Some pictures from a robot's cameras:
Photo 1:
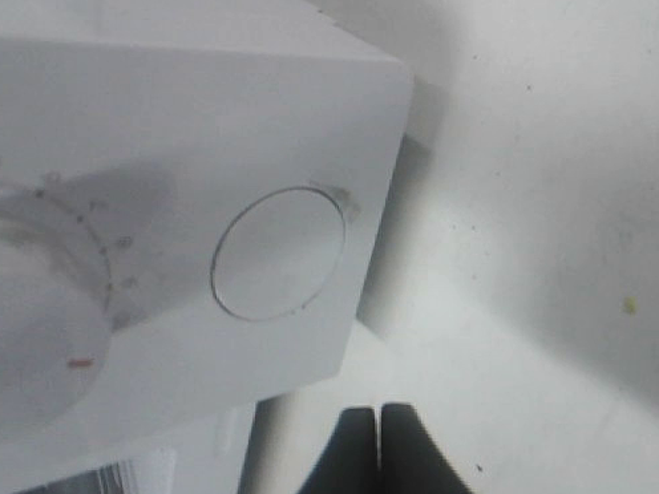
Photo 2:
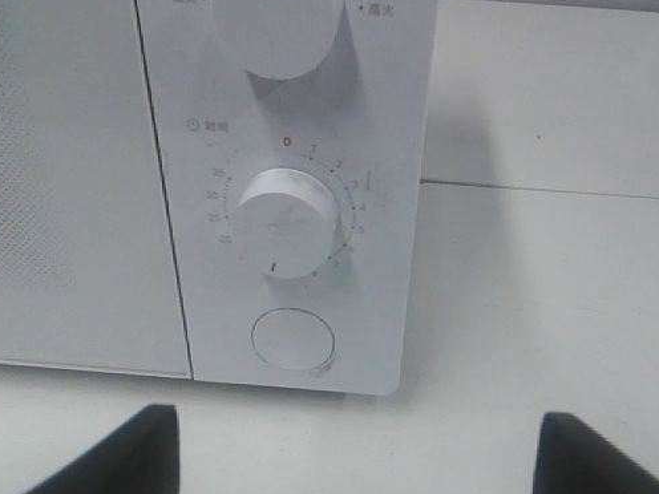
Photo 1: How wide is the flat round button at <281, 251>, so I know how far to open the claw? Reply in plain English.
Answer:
Around 3.2 cm, I'd say.
